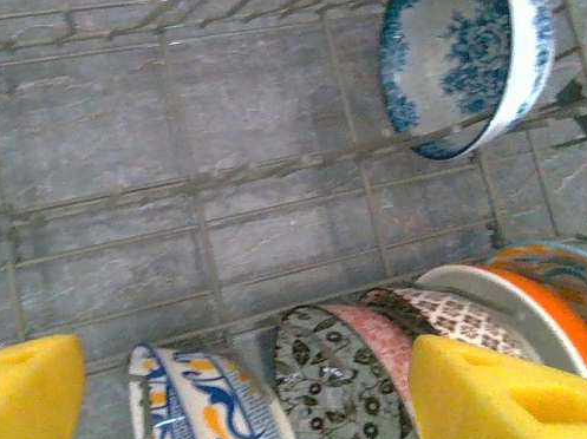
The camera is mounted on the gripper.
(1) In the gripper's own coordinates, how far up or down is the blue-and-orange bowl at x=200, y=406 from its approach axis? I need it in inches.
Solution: Down 3.4 inches
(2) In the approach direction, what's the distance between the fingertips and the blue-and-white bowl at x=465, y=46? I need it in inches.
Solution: Around 8.8 inches
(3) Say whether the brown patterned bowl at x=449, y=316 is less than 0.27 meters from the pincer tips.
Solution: Yes
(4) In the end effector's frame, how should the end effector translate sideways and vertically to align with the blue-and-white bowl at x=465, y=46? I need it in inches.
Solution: Right 5.3 inches and up 1.0 inches
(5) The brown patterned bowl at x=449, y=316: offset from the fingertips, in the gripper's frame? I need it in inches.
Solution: Right 3.6 inches, down 2.8 inches and forward 3.6 inches
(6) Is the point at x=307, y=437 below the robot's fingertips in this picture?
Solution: Yes
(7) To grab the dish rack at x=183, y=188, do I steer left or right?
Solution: Left
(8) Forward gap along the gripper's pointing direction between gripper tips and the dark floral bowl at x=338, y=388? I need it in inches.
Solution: Around 5.1 inches
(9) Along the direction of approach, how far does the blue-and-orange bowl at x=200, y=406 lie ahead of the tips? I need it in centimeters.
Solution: Around 5.7 centimeters
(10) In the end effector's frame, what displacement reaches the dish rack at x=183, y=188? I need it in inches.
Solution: Left 1.7 inches, down 2.6 inches and forward 8.2 inches
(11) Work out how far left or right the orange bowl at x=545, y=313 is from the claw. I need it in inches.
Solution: Right 5.4 inches
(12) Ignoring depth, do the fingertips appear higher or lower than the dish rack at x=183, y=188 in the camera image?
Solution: Lower
